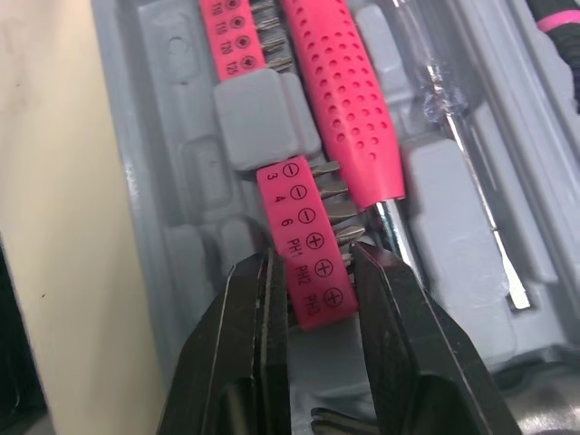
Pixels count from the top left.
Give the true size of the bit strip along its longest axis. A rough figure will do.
5 cm.
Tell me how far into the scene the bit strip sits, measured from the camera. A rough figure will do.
10 cm.
